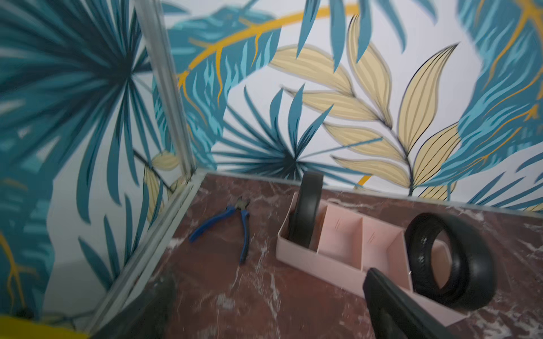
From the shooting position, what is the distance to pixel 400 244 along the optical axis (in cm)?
36.6

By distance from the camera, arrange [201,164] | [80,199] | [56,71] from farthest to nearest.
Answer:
[201,164], [80,199], [56,71]

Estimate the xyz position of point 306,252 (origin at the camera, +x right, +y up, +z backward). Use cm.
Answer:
(6.0, -13.4, -32.5)

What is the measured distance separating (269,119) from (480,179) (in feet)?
1.942

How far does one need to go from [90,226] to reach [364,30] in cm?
57.9

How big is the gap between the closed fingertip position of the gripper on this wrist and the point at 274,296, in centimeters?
28.0

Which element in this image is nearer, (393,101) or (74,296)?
(74,296)

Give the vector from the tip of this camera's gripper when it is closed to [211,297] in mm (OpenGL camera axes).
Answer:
(-100, -152, -225)

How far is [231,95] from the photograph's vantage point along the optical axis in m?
0.455

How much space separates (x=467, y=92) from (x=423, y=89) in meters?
0.091

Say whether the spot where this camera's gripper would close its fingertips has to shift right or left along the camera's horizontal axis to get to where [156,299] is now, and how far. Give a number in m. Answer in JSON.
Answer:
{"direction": "left", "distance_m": 0.047}

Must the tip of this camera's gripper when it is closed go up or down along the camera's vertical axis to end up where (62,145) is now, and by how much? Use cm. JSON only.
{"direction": "up", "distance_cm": 8.0}

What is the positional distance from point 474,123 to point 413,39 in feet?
0.813

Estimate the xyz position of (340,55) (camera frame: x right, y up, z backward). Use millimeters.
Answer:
(141, 217, -387)

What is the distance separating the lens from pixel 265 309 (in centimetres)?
31.2

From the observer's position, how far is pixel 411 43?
366 mm

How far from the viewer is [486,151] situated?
1.543 feet

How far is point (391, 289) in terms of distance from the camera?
0.076m

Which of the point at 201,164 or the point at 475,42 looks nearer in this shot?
the point at 475,42

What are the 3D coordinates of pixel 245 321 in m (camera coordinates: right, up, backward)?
(-0.041, -0.225, -0.299)

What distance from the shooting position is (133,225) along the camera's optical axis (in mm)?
403

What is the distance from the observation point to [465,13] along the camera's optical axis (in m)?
0.335

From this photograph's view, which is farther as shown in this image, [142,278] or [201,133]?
[201,133]

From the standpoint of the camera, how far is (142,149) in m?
0.407

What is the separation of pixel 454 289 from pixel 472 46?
0.406 m

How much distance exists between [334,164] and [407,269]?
0.922ft

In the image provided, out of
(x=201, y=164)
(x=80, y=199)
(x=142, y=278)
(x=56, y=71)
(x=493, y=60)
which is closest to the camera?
(x=56, y=71)
